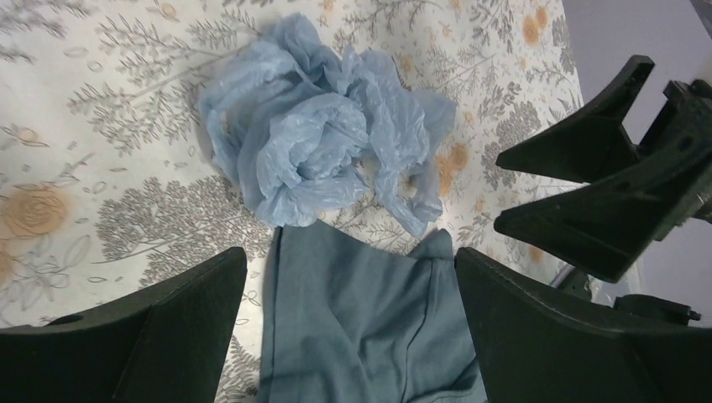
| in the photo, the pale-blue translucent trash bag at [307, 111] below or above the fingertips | above |
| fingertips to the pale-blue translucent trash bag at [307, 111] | 0.117 metres |
